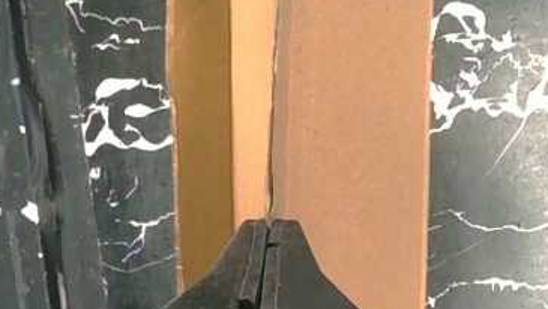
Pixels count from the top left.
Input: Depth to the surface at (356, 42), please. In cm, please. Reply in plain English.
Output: The distance from the camera to the surface at (356, 42) is 20.9 centimetres.
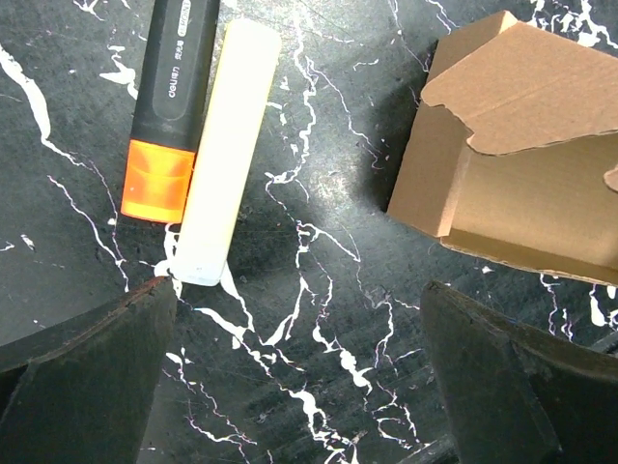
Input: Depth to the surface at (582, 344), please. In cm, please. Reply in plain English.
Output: The distance from the camera to the surface at (582, 344) is 28.3 centimetres.
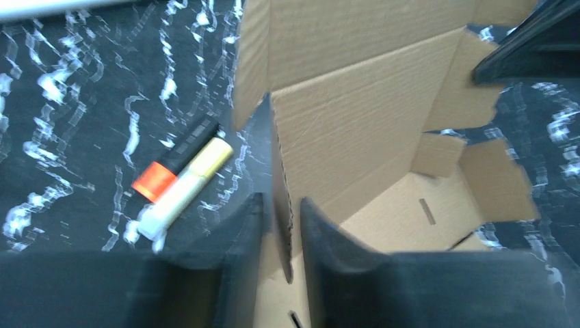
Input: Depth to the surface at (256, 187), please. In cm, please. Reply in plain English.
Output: The distance from the camera to the surface at (256, 187) is 30.6 centimetres.
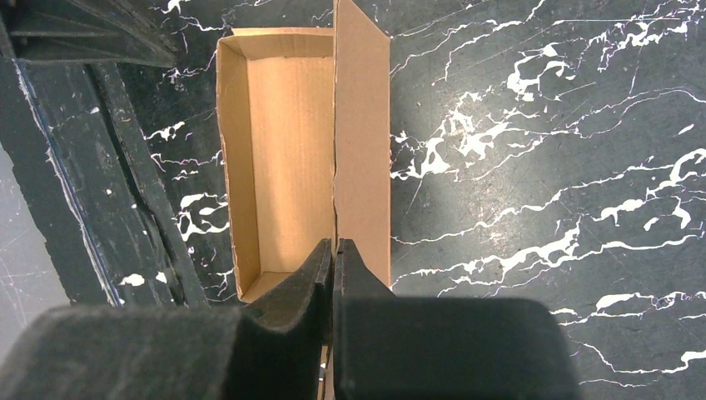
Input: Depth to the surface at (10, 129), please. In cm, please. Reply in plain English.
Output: The distance from the camera to the surface at (10, 129) is 35.4 centimetres.
